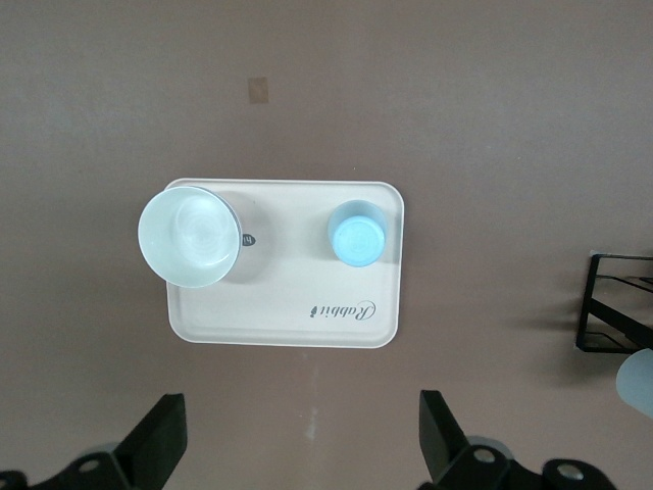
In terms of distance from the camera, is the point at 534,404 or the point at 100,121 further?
the point at 534,404

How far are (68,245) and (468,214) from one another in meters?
0.530

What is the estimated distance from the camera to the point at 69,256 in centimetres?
53.2

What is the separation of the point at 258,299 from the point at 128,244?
0.619ft

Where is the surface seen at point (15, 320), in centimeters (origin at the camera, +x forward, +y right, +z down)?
(55.5, -44.4, 10.0)

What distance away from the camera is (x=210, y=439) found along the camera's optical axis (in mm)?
583

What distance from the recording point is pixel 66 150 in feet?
1.647

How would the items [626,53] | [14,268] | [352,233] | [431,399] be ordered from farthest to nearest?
1. [14,268]
2. [626,53]
3. [352,233]
4. [431,399]

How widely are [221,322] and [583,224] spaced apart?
1.604 feet

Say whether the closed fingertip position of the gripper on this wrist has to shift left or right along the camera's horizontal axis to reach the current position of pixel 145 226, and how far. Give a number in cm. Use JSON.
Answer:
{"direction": "left", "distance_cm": 20.5}

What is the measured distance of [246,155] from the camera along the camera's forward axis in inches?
19.48

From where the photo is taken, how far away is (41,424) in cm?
58.8

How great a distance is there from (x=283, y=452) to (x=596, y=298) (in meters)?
0.486

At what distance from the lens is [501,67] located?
0.462 m

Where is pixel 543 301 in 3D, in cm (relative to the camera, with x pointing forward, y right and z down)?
(52.0, 28.2, 6.9)

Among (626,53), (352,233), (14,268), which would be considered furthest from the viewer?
(14,268)

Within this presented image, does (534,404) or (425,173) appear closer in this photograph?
(425,173)

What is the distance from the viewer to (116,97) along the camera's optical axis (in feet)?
1.594

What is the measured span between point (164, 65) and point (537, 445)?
0.715m

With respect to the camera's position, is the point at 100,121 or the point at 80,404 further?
the point at 80,404

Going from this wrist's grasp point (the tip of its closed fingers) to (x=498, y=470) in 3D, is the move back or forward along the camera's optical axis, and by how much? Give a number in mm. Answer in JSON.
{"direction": "back", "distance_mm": 66}

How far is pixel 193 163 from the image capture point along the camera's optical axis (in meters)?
0.500

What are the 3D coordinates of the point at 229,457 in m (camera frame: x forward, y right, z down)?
(0.588, -0.151, 0.312)

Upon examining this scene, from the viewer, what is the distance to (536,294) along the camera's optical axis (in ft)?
1.700

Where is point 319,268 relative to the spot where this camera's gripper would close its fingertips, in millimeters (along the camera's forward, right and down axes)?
(357, -3, -37)

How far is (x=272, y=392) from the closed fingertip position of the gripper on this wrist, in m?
0.428

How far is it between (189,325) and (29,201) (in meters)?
0.265
